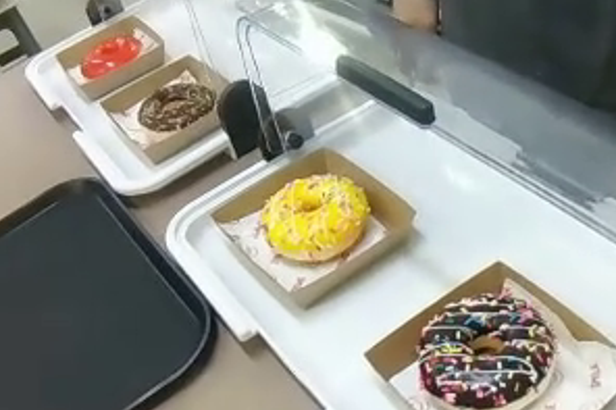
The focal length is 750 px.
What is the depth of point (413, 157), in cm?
72.0
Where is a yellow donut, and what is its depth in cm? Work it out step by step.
Position in the image: (313, 219)
Edges: (266, 235), (367, 202)
Apparent size = sqrt((367 - 266)^2 + (235 - 202)^2) = 106 px
Physical size ≈ 9.0 cm
Distance from the camera = focal length * physical size / apparent size = 750 * 9.0 / 106 = 63.7 cm
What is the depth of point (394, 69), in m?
0.495
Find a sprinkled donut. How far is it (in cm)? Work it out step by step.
Position in the image: (488, 348)
Edges: (419, 354), (554, 354)
Apparent size = 554 - 419 = 135 px
Physical size ≈ 9.1 cm
Distance from the camera = focal length * physical size / apparent size = 750 * 9.1 / 135 = 50.6 cm
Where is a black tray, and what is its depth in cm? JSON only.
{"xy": [59, 323], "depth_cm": 64.6}
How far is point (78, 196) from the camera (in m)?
0.781
